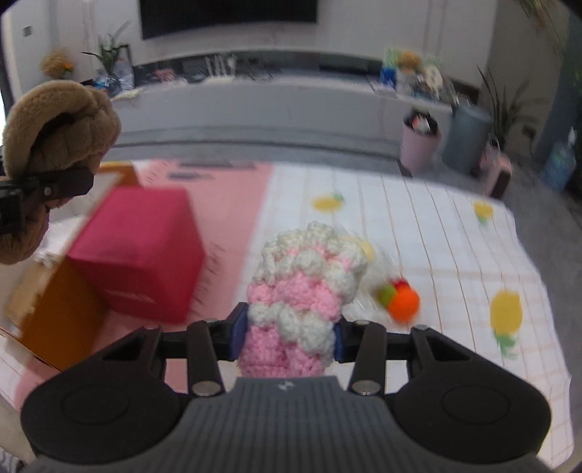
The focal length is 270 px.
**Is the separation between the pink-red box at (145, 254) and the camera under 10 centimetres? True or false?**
false

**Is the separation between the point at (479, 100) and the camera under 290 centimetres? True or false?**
true

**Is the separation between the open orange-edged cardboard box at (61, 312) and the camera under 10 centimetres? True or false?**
false

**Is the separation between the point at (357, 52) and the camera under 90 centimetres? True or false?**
false

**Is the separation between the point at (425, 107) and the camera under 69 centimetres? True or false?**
false

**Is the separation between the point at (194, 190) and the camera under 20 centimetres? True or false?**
false

